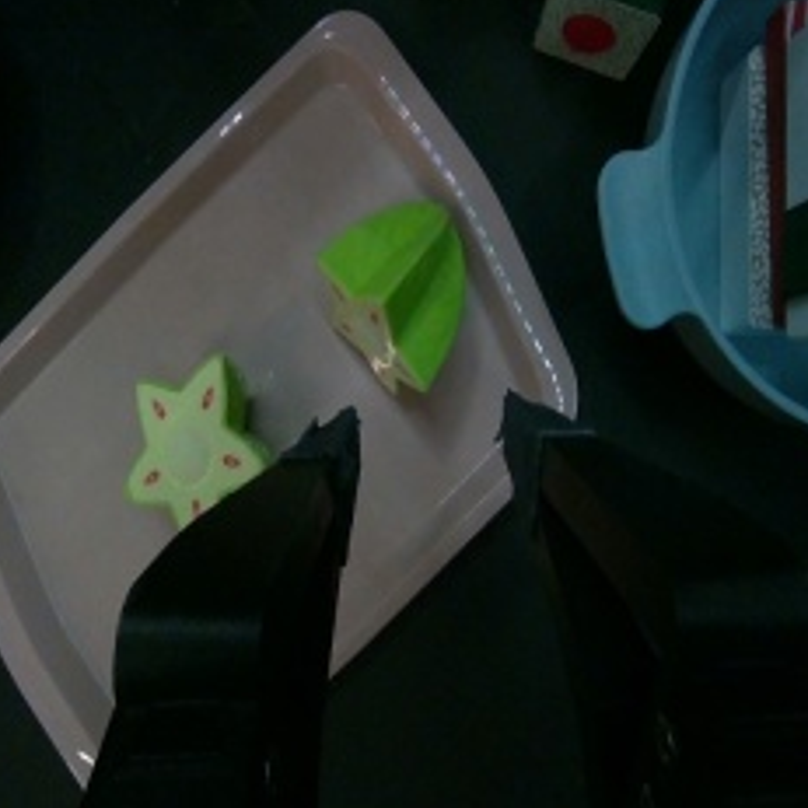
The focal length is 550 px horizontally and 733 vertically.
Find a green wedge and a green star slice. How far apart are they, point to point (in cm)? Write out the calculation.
Green wedge: pixel (404, 285), depth ≈ 16.8 cm
Green star slice: pixel (194, 442), depth ≈ 17.4 cm
Gap across the image ≈ 7.6 cm
Depth gap = 17.4 - 16.8 = 0.6 cm
Distance = √(gap across the image² + depth gap²) = √(7.6² + 0.6²) = 7.6 cm
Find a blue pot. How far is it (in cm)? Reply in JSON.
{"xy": [638, 239], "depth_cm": 15.3}
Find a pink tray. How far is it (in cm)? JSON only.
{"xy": [96, 617], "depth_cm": 20.3}
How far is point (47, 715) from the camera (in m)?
0.196
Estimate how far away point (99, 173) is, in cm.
21.3
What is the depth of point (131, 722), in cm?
7.0
